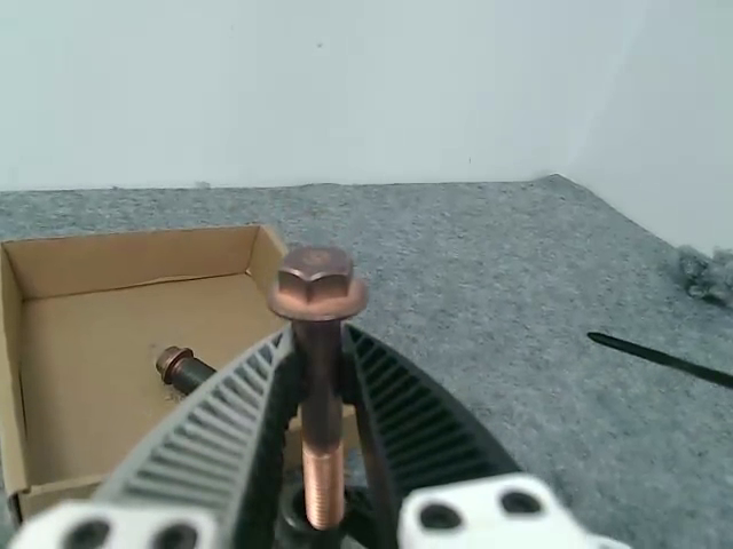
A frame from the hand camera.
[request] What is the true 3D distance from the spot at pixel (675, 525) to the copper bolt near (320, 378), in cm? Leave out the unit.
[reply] 29.6
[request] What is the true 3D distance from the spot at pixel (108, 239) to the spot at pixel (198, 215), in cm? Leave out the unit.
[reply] 13.4
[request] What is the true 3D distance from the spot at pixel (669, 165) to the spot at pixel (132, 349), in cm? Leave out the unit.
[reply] 61.8
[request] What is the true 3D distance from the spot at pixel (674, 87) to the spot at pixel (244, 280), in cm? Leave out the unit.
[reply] 54.9
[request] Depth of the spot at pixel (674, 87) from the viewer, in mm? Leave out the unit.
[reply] 604
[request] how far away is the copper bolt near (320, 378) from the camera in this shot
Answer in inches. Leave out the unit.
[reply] 4.7
